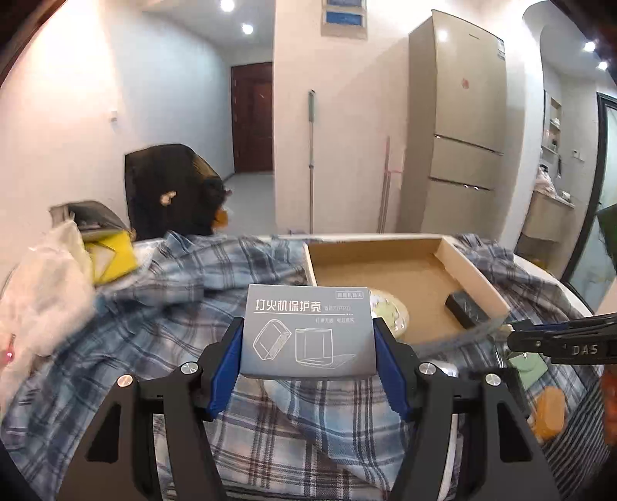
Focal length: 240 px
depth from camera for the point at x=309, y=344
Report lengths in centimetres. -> 10.3cm.
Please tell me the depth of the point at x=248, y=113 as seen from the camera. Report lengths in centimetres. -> 351.6cm.
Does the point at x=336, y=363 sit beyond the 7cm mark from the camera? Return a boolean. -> True
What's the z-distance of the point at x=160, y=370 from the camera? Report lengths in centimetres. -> 18.8cm.
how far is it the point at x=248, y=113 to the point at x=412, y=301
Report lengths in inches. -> 171.0in.
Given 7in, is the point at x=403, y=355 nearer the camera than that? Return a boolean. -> True
